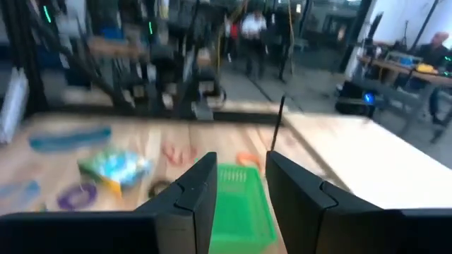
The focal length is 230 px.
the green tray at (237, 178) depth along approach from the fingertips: 10 in
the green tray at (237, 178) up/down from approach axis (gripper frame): 7 in down
